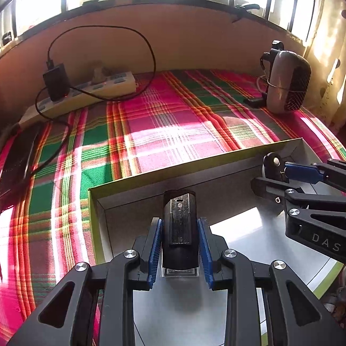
**Question:** Compute the depth of the box @ (93, 210) in camera coordinates.
A. 4.9 cm
B. 10.8 cm
**Answer:** B

**Question:** distance camera pixel (247, 59)
A. 70.1 cm
B. 39.2 cm
**Answer:** B

**Question:** Compare the depth of the black block @ (180, 223) and pixel (111, 119). Which is farther?
A. pixel (111, 119)
B. the black block @ (180, 223)
**Answer:** A

**Question:** I'd like the distance from the camera to the plaid tabletop @ (152, 128).
A. 21.0 cm
B. 11.7 cm
**Answer:** A

**Question:** Find the distance between pixel (122, 212) and the camera.
A. 7.8 cm
B. 13.5 cm
**Answer:** B

